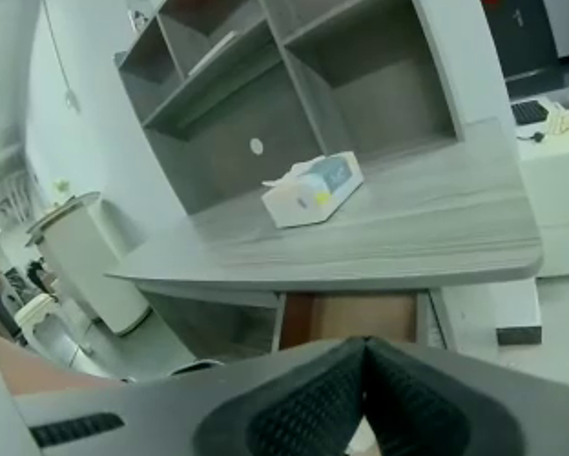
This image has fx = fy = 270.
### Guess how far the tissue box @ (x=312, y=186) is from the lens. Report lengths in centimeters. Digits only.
30.5

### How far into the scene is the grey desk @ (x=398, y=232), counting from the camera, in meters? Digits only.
0.215

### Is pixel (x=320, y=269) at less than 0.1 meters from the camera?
no

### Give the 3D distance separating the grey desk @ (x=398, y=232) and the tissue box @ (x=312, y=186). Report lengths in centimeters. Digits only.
12.1

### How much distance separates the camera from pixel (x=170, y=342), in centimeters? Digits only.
130.7

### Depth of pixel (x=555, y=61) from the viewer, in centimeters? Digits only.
194.5

